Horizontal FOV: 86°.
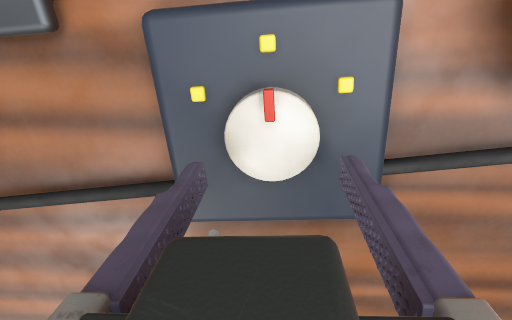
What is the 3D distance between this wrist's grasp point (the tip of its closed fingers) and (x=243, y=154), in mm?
20

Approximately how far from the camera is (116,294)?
0.080 m

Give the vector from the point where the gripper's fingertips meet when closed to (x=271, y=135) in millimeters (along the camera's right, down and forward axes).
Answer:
(0, -22, -4)

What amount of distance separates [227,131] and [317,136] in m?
0.055

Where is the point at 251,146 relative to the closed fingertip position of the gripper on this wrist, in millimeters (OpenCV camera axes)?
(-12, -15, 0)

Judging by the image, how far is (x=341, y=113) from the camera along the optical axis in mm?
182

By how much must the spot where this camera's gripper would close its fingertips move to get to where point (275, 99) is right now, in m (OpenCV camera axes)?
(0.002, -0.042, -0.009)

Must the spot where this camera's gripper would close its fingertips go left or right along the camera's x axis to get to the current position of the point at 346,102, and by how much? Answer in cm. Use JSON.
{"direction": "right", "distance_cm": 4.9}

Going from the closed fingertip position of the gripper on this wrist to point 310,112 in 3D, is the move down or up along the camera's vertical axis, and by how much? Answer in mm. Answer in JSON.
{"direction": "up", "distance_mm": 35}

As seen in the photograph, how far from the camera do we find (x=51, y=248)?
274 mm

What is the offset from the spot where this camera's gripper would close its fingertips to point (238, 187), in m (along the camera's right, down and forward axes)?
(-0.023, 0.014, 0.042)

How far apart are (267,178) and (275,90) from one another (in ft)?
0.185

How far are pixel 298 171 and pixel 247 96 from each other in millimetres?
57

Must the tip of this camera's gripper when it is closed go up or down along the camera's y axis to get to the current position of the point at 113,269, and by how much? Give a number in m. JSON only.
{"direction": "down", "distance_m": 0.028}

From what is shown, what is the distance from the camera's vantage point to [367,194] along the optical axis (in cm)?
12.0

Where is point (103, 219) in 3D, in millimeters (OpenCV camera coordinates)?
(-141, 55, 255)

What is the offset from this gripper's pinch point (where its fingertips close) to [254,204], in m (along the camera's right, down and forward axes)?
(-0.011, 0.028, 0.047)

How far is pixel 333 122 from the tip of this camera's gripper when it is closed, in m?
0.056

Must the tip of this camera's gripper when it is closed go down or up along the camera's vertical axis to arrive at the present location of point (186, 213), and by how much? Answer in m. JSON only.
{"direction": "down", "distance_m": 0.019}

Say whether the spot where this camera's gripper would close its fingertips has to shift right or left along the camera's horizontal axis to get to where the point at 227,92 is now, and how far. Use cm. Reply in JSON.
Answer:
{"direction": "left", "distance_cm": 2.8}
